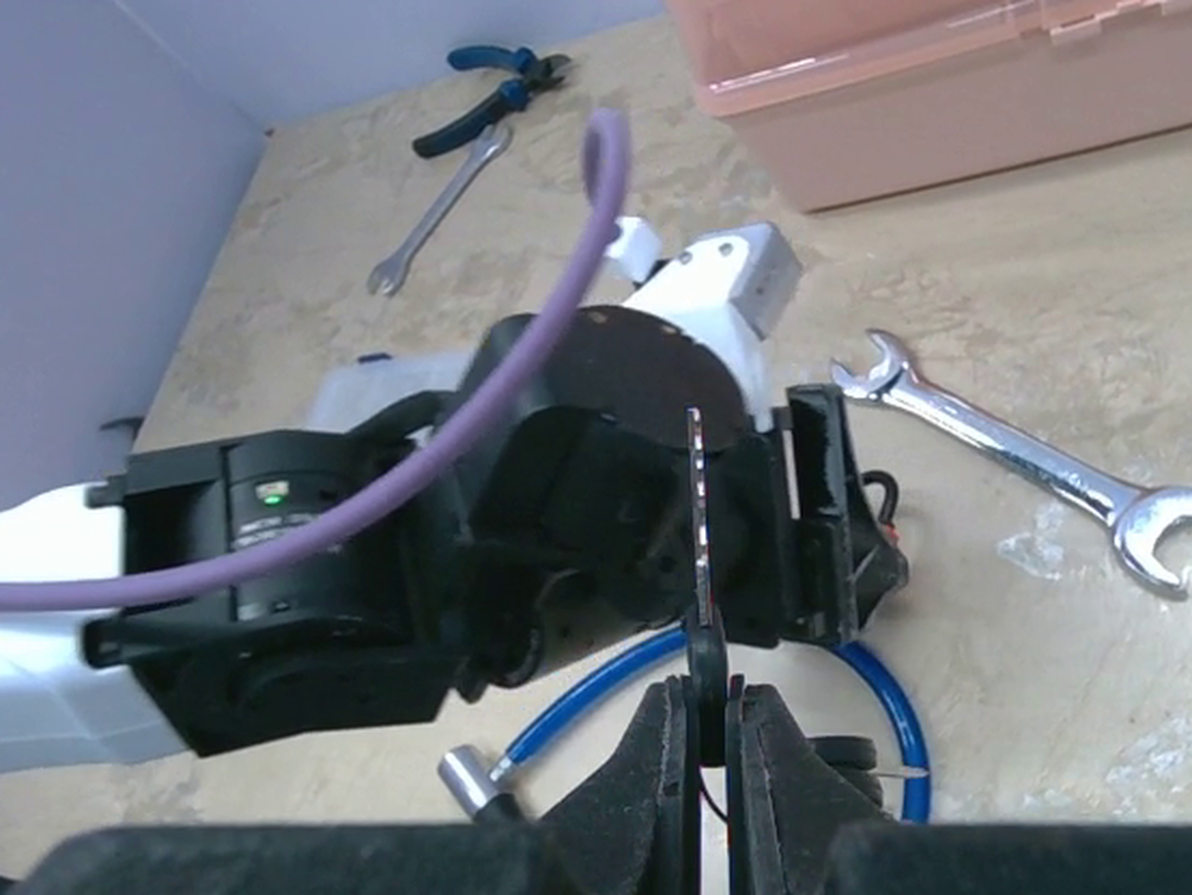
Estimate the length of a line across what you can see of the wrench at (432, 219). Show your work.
Real span ≈ 17.3 cm
Edge pixels: (375, 293), (506, 126)
Span in the image = √((506 − 375)² + (293 − 126)²) = 212 px
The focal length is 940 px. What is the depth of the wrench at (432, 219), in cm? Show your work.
Distance = focal length × real span / span in the image = 940 × 17.3 / 212 = 76.7 cm
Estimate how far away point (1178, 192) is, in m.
0.479
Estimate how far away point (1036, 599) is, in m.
0.427
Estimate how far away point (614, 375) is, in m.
0.237
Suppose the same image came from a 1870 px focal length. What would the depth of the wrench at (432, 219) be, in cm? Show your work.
Distance = focal length × real span / span in the image = 1870 × 17.3 / 212 = 152.6 cm
